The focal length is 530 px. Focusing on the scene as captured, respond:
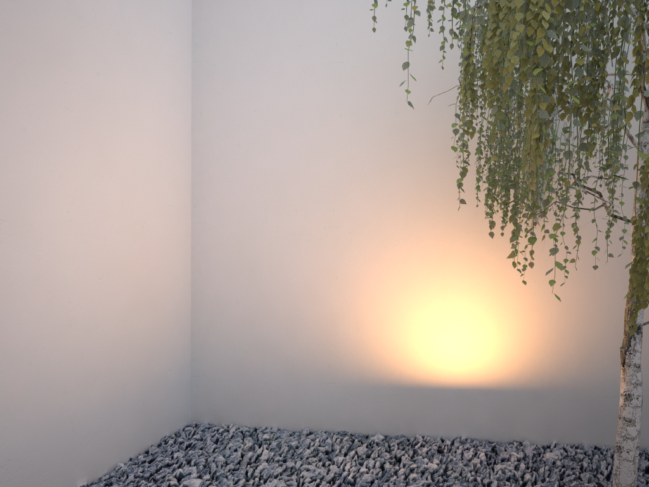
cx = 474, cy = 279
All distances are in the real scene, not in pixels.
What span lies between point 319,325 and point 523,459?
4.39 ft

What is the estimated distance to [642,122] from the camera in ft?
7.27

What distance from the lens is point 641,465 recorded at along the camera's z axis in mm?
2706

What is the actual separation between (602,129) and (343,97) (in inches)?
70.1

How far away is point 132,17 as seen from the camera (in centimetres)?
246

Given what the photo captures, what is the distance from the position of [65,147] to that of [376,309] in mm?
1542

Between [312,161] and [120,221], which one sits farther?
[312,161]

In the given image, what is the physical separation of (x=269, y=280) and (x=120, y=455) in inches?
42.4

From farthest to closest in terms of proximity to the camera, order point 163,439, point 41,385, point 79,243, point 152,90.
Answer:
point 163,439 > point 152,90 > point 79,243 > point 41,385

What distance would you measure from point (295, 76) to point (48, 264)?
1.47 m

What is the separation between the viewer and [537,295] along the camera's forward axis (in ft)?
9.47

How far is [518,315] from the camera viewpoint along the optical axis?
9.53 feet

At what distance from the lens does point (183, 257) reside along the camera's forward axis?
2.94 metres

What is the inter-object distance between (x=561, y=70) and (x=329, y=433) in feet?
7.61

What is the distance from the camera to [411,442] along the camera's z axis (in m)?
2.91

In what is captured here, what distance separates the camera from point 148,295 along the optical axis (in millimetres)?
2671

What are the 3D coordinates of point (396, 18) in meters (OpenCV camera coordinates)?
(-0.44, -1.38, 2.82)

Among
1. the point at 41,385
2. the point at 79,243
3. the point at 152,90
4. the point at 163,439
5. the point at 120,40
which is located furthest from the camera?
the point at 163,439

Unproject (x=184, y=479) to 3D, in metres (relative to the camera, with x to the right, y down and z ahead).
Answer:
(-1.28, 0.90, 2.39)

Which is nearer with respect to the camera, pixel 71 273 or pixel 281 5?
pixel 71 273

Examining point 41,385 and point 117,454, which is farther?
point 117,454

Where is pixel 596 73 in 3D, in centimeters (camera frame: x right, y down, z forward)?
(32, -56, 146)

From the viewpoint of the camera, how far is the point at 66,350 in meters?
2.19
